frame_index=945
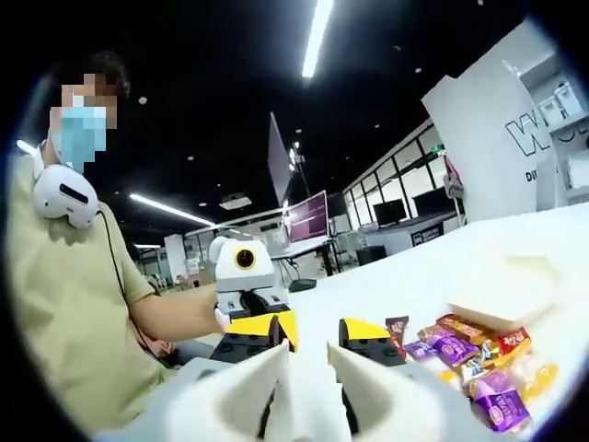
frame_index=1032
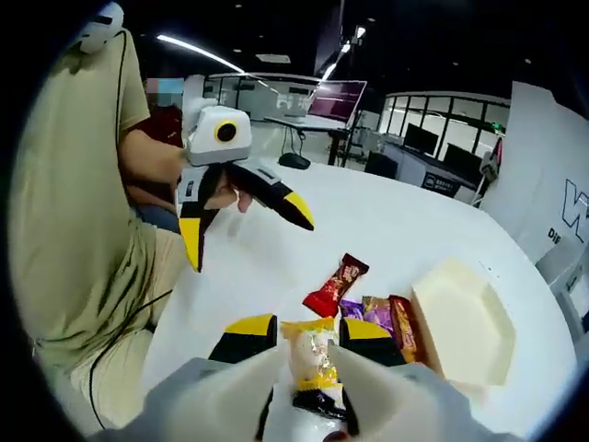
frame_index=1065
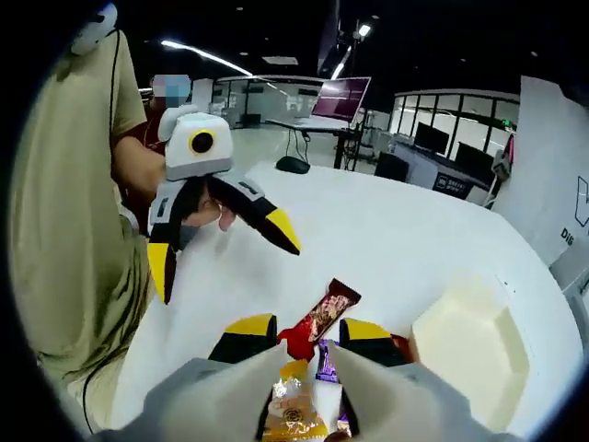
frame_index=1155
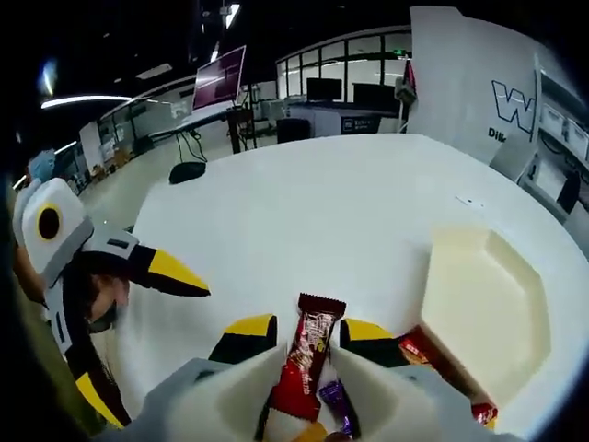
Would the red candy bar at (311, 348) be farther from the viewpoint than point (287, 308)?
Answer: No.
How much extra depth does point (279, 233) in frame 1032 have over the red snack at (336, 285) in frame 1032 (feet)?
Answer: Approximately 0.3 feet.
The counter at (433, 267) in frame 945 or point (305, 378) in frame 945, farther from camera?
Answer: The counter at (433, 267) in frame 945.
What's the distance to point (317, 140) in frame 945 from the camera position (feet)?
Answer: Approximately 10.5 feet.
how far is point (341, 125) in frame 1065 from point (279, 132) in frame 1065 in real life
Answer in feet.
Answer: Approximately 14.3 feet.
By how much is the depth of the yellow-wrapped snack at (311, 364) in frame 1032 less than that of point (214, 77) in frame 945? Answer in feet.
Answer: 4.1 feet.
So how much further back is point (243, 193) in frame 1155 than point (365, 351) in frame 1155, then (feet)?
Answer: Approximately 0.8 feet.
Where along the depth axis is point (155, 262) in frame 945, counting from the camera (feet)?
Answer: Approximately 13.6 feet.
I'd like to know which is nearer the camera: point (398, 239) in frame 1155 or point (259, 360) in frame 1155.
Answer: Point (259, 360) in frame 1155.
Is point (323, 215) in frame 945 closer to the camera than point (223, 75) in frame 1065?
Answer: Yes.
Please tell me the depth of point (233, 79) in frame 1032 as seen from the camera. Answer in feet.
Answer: Approximately 12.7 feet.
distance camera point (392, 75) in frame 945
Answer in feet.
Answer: Approximately 5.7 feet.
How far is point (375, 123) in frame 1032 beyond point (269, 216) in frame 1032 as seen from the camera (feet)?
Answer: Approximately 13.4 feet.
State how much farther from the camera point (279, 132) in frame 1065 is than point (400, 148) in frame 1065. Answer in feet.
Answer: Approximately 6.5 feet.
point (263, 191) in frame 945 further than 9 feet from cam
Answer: Yes.
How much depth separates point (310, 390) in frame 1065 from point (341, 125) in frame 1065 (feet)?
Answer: Approximately 1.8 feet.
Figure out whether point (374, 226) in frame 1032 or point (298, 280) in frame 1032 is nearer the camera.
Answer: Point (298, 280) in frame 1032.
